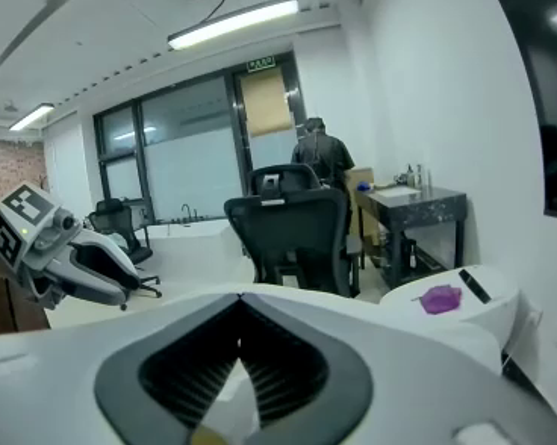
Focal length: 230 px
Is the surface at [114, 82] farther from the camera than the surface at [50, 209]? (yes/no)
Yes
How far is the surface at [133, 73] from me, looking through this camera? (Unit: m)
2.32
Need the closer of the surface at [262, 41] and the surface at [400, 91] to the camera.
surface at [400, 91]
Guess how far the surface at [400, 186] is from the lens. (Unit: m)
1.89
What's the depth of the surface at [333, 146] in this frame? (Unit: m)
1.88
